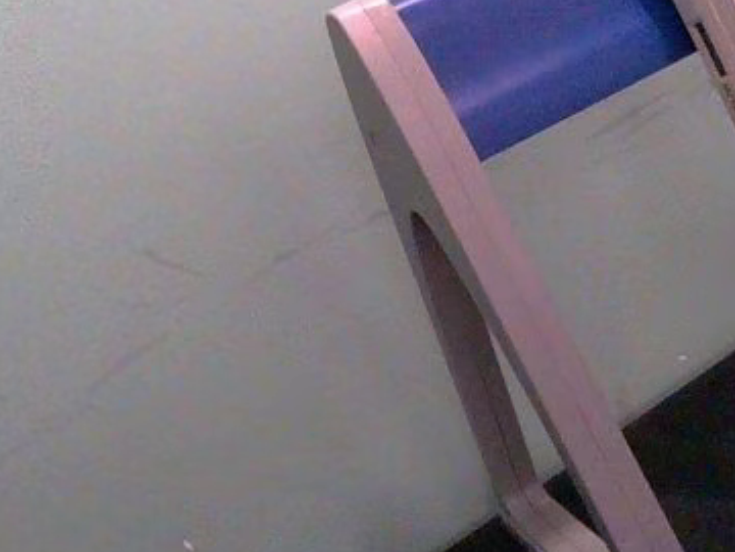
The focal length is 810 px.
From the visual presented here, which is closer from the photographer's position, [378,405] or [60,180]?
[60,180]

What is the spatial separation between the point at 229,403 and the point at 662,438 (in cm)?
20.1

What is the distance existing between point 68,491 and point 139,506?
0.106 feet

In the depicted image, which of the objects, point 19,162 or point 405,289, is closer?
point 19,162

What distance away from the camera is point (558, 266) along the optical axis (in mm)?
411

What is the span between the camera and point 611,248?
41.8 centimetres

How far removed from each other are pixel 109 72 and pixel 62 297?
0.100 metres

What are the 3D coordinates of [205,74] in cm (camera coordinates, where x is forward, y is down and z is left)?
(35.5, -8.9, 7.1)

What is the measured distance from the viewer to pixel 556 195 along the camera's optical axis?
0.404 meters

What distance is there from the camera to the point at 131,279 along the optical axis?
0.372m

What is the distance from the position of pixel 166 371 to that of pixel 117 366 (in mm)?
21

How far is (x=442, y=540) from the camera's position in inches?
17.34

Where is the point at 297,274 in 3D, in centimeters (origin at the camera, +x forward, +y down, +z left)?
(38.8, -0.1, 3.2)

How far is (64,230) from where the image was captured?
36.0 cm

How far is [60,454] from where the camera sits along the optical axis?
386mm

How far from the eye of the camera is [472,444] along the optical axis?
1.418 ft

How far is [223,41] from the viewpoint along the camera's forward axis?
0.353 meters

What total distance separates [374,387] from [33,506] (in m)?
0.162

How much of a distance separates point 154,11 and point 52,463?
0.207m

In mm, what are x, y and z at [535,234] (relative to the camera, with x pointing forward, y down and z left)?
(404, -21, -86)
